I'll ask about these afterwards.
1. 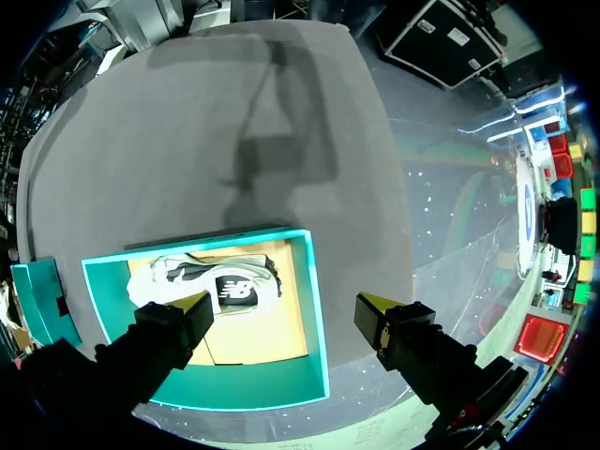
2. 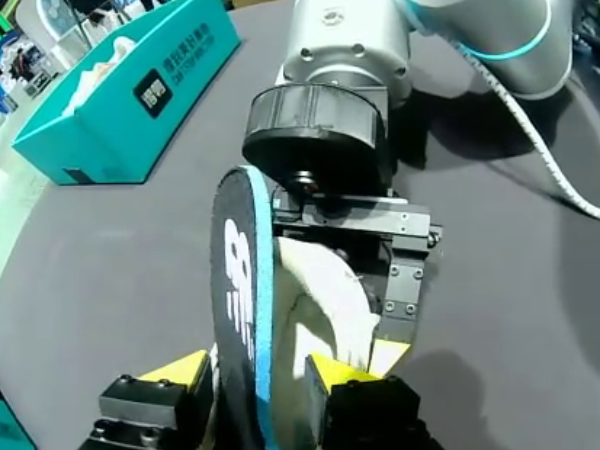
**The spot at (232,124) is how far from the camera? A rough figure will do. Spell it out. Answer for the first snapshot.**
thirty-five centimetres

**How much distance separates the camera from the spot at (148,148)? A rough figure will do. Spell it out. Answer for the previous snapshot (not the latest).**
thirty-two centimetres

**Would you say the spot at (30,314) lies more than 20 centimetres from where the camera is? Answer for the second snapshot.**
yep

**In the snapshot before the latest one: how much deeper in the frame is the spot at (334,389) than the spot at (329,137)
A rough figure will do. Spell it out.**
forty-nine centimetres

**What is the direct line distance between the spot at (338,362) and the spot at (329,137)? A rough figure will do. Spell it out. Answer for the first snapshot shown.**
fifty-one centimetres

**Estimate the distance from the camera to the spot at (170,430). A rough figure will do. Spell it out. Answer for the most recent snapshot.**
seven centimetres

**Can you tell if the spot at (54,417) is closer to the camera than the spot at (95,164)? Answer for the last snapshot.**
yep

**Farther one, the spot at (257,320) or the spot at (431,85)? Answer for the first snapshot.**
the spot at (431,85)

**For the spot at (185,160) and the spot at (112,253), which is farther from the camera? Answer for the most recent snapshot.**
the spot at (185,160)

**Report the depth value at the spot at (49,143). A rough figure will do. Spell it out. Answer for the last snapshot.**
thirty-two centimetres

